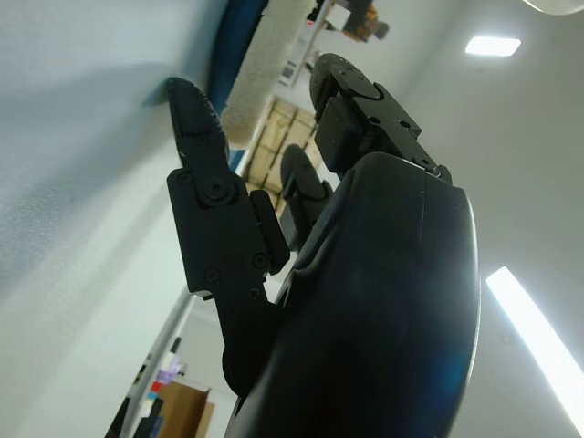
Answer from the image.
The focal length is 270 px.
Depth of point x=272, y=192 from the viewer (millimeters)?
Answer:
3843 millimeters
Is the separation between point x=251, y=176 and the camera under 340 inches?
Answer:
Yes
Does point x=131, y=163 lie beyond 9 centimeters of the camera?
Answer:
Yes
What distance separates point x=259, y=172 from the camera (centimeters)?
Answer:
373.2 centimeters
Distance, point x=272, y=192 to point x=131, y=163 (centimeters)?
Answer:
374.4 centimeters
